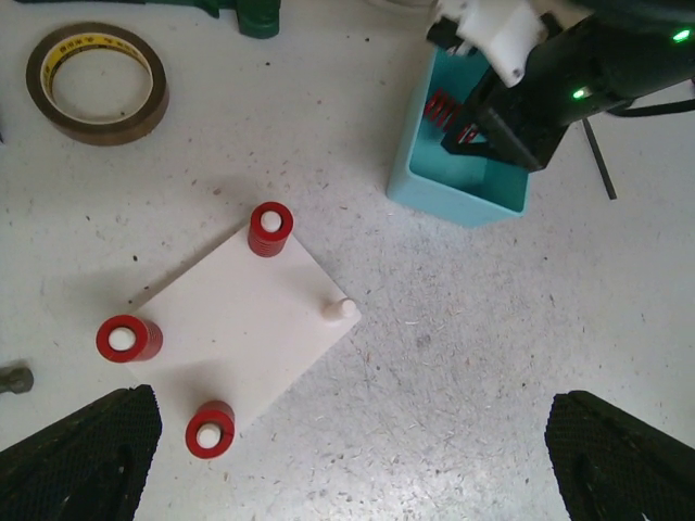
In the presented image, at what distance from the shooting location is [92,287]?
12.64 inches

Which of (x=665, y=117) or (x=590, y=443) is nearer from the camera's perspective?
(x=590, y=443)

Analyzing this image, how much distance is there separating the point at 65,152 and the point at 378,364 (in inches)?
12.11

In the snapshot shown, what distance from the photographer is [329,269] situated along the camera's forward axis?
37.0cm

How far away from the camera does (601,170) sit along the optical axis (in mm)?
463

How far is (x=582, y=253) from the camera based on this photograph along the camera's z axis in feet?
1.44

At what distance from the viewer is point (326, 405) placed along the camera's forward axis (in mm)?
348

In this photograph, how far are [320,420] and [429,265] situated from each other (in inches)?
6.57

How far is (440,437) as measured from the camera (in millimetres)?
365

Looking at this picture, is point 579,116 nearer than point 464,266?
Yes

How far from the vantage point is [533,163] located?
0.29 metres

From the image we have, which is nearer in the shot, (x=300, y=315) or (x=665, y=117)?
(x=300, y=315)

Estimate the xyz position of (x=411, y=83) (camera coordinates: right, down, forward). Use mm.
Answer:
(57, -184, 426)

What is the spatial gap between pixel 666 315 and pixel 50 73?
2.056 feet

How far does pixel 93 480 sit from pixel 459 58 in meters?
0.40

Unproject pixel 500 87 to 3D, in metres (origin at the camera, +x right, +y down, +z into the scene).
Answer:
(0.097, -0.118, 0.278)

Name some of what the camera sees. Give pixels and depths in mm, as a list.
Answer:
- brown tape roll (98, 81): 351 mm
- bin (456, 195): 340 mm
- white plate (244, 326): 331 mm
- spring (439, 106): 354 mm

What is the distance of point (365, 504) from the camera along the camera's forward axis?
34.0cm
